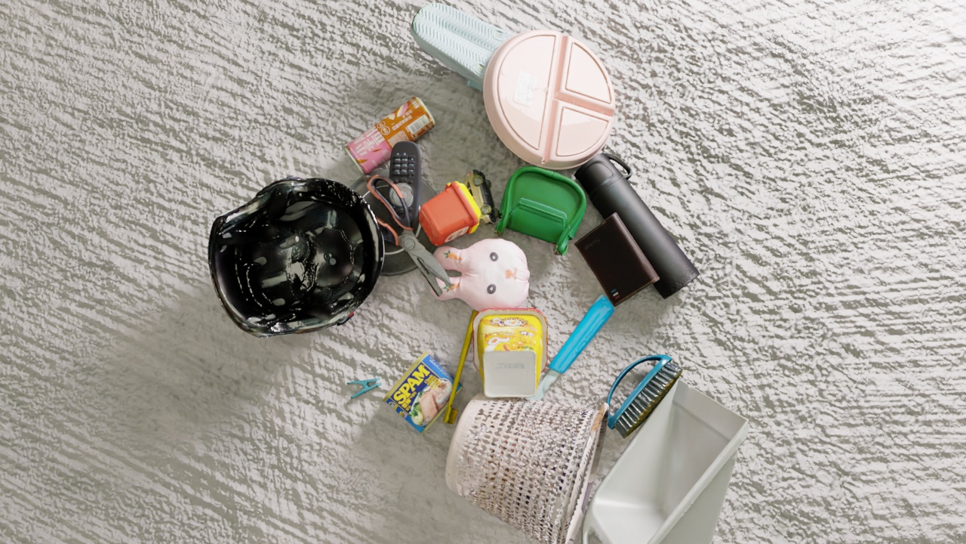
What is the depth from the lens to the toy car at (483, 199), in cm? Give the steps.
Edge pixels: (472, 169), (495, 222)
True size across the line of sight ≈ 9.2 cm
Size in pixels = √((495 - 472)² + (222 - 169)²) = 58 px
Focal length ≈ 690 px
Depth = focal length · true size / size in pixels = 690 · 9.2 / 58 = 109.4 cm
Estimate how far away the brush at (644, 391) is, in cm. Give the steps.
Edge pixels: (666, 355), (609, 428)
True size across the line of sight ≈ 14.2 cm
Size in pixels = √((666 - 609)² + (428 - 355)²) = 93 px
Depth = focal length · true size / size in pixels = 690 · 14.2 / 93 = 105.4 cm
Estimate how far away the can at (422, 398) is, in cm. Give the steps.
Edge pixels: (444, 368), (401, 416)
True size across the line of sight ≈ 10.0 cm
Size in pixels = √((444 - 401)² + (416 - 368)²) = 64 px
Depth = focal length · true size / size in pixels = 690 · 10.0 / 64 = 107.8 cm
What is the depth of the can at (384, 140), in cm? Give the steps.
Edge pixels: (353, 161), (427, 108)
True size across the line of sight ≈ 14.8 cm
Size in pixels = √((427 - 353)² + (161 - 108)²) = 91 px
Depth = focal length · true size / size in pixels = 690 · 14.8 / 91 = 112.2 cm
